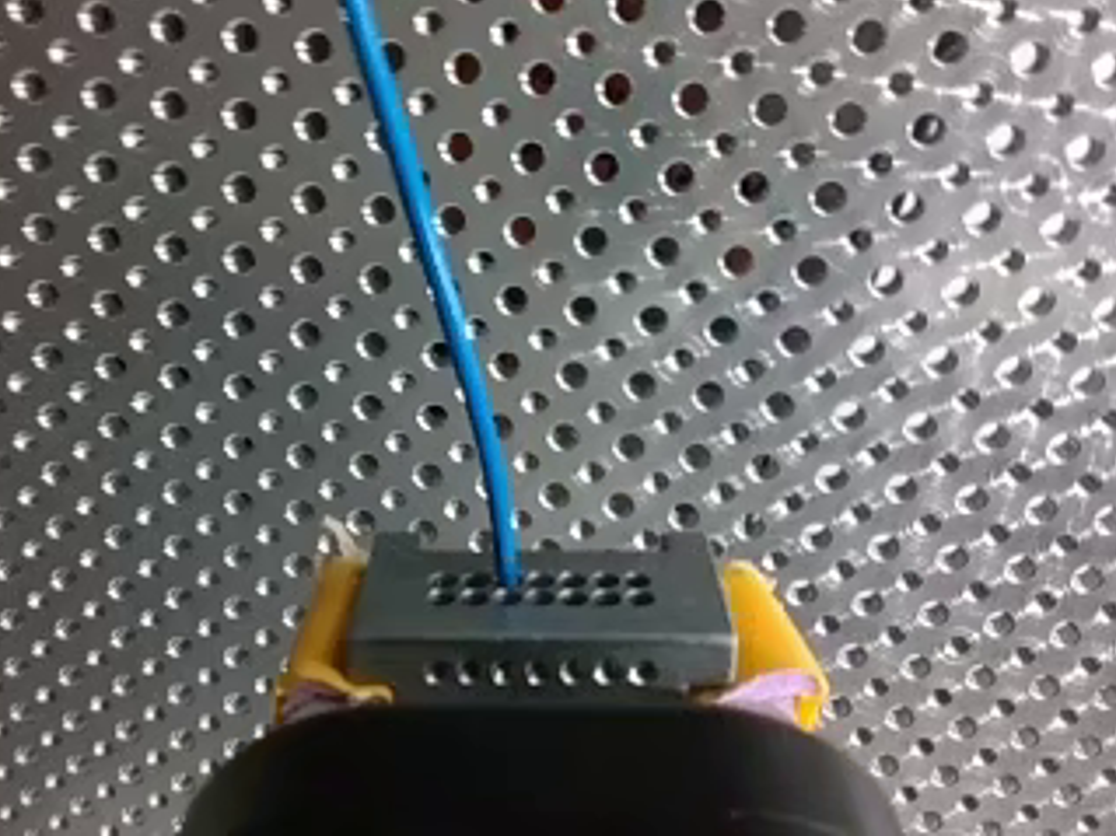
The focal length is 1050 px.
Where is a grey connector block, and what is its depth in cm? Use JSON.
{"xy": [610, 631], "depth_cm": 10.8}
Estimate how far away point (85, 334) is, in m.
0.325
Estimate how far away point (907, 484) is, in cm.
31.4
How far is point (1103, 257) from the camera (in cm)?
27.8
